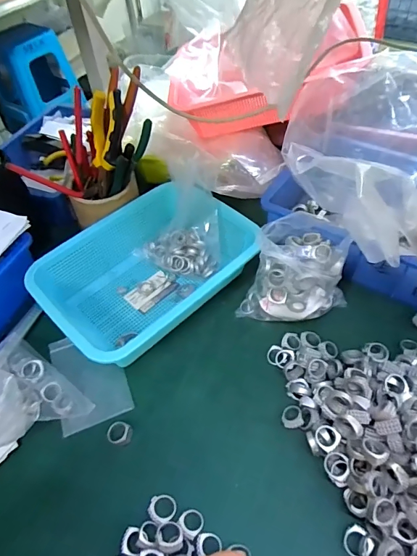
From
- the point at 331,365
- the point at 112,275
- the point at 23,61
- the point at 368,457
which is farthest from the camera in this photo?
the point at 23,61

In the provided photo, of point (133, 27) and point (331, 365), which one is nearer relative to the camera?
point (331, 365)

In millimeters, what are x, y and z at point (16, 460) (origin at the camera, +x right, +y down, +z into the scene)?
(-205, 195, 431)

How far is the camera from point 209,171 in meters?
0.508

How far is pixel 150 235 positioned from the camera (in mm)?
604

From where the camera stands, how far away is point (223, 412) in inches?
17.70

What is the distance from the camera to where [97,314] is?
54.0cm

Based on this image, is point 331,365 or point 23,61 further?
point 23,61

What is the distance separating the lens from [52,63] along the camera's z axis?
6.541ft

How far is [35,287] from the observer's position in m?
0.498

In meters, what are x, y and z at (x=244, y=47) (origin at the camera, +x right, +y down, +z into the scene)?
(0.024, -0.151, 0.261)

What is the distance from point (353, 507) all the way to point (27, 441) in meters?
0.337

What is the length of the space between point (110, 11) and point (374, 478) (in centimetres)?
244.2

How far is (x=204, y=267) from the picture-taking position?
1.871 feet

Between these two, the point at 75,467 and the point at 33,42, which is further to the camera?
the point at 33,42

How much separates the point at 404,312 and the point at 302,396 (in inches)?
7.39

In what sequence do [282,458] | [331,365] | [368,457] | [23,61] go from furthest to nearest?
[23,61] > [331,365] > [282,458] > [368,457]

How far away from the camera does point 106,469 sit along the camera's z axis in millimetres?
413

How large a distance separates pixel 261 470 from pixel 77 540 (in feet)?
0.600

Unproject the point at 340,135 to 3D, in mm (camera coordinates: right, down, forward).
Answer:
(189, -203, 574)

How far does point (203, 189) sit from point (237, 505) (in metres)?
0.362

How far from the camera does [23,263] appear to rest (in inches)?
21.16

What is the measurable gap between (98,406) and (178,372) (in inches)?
3.89
